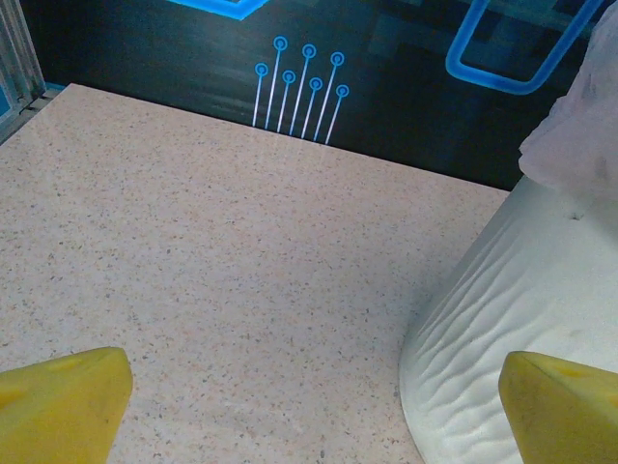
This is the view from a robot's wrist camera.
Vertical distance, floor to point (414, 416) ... 2.0 centimetres
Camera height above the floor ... 32.3 centimetres
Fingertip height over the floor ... 23.3 centimetres
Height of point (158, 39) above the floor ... 8.8 centimetres
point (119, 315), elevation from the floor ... 0.0 centimetres
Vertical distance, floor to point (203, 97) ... 2.4 centimetres
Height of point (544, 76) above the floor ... 17.1 centimetres
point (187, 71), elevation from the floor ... 5.6 centimetres
